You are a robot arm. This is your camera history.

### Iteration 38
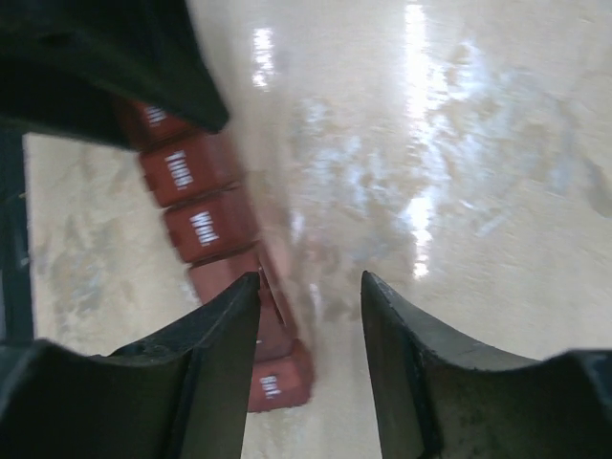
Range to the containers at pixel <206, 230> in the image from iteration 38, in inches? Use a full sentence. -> The camera is 6.7 inches from the containers at pixel <206, 230> in the image from iteration 38.
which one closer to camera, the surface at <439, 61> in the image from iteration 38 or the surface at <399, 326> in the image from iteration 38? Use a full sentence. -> Pretty sure it's the surface at <399, 326> in the image from iteration 38.

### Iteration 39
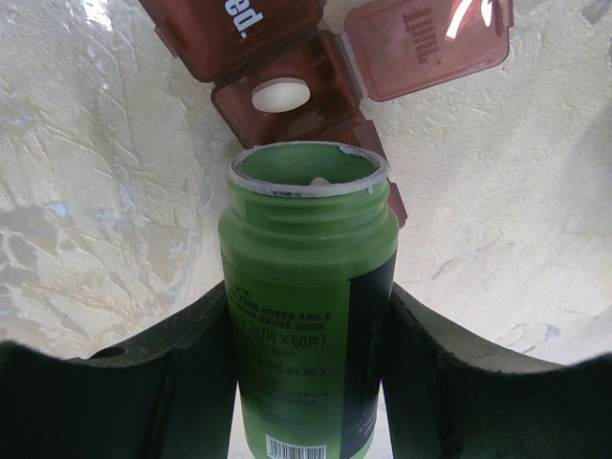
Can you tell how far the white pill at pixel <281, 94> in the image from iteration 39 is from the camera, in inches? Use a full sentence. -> The camera is 4.5 inches from the white pill at pixel <281, 94> in the image from iteration 39.
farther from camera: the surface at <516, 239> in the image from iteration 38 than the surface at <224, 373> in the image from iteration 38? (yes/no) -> Yes.
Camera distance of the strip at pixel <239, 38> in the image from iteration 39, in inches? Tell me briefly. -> 3.7 inches.
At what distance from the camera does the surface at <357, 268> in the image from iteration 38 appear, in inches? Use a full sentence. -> The camera is 8.0 inches from the surface at <357, 268> in the image from iteration 38.
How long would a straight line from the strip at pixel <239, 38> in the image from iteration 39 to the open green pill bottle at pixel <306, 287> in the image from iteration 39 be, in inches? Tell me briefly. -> About 2.5 inches, straight-line.
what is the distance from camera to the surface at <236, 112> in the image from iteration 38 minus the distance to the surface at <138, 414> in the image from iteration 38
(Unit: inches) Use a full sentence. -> The surface at <236, 112> in the image from iteration 38 sits 6.4 inches further back.
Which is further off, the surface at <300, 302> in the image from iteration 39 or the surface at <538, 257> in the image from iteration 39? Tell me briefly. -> the surface at <538, 257> in the image from iteration 39
